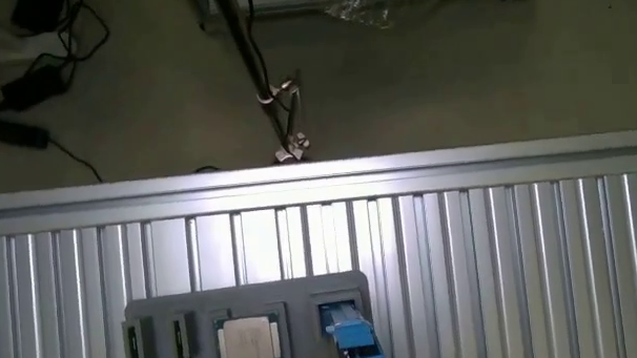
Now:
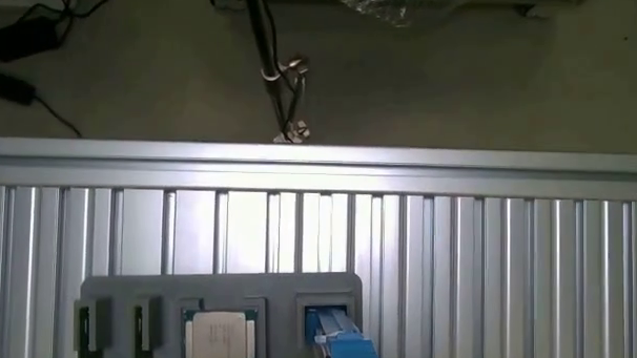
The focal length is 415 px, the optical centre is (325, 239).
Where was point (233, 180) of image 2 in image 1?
[243, 201]
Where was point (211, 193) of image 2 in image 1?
[226, 216]
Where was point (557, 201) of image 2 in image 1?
[535, 184]
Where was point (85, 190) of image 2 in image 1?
[118, 226]
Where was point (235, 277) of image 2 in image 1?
[256, 287]
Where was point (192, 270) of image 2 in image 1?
[218, 284]
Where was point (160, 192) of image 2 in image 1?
[181, 220]
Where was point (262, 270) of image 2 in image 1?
[278, 277]
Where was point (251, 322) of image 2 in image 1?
[274, 324]
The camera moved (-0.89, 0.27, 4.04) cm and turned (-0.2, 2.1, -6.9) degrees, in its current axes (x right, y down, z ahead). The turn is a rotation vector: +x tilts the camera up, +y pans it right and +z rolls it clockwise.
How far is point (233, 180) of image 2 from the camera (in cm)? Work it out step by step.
In image 1: (243, 201)
Lens distortion: small
Without the rotation = (243, 201) rotated by (0.2, -2.1, 6.9) degrees = (232, 189)
Parallax in y = 189 - 180 = 9 px, too small to triangulate
Depth by eye ≈ 31.5 cm
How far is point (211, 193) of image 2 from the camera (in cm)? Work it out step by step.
In image 1: (226, 216)
Lens distortion: small
Without the rotation = (226, 216) rotated by (0.2, -2.1, 6.9) degrees = (213, 202)
Parallax in y = 202 - 193 = 9 px, too small to triangulate
Depth by eye ≈ 31.4 cm
